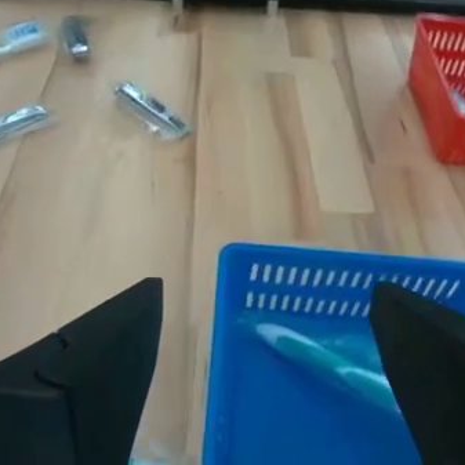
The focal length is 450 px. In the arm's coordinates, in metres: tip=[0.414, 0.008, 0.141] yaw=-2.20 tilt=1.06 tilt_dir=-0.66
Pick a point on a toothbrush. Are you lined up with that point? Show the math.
Toothbrush: pixel (24, 36)
Spot straight below the gripper: (234, 449)
Gap right in the image ≈ -0.204 m
Gap up in the image ≈ 0.352 m
Image right, in the arm's axes = (cos(yaw), sin(yaw)) = (cos(-2.20), sin(-2.20)) = (-0.589, -0.808)
Image up, in the arm's axes = (-sin(yaw), cos(yaw)) = (0.808, -0.589)
Move = gap right * image right + gap up * image up = -0.204 * (-0.589, -0.808) + 0.352 * (0.808, -0.589) = (0.405, -0.042) m
Target = tip + move = (0.414, 0.008) + (0.405, -0.042) = (0.819, -0.034) m
Distance to move = sqrt(0.405^2 + (-0.042)^2) = 0.407 m
Lined up (within 0.02 m)? 0.407 >= 0.02, so no
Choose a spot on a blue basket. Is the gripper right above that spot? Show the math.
Blue basket: pixel (282, 421)
Spot straight below the gripper: (234, 449)
Gap right in the image ≈ 0.026 m
Gap up in the image ≈ 0.014 m
Image right, in the arm's axes = (cos(yaw), sin(yaw)) = (cos(-2.20), sin(-2.20)) = (-0.589, -0.808)
Image up, in the arm's axes = (-sin(yaw), cos(yaw)) = (0.808, -0.589)
Move = gap right * image right + gap up * image up = 0.026 * (-0.589, -0.808) + 0.014 * (0.808, -0.589) = (-0.004, -0.029) m
Target = tip + move = (0.414, 0.008) + (-0.004, -0.029) = (0.410, -0.021) m
Distance to move = sqrt((-0.004)^2 + (-0.029)^2) = 0.029 m
Lined up (within 0.02 m)? 0.029 >= 0.02, so no
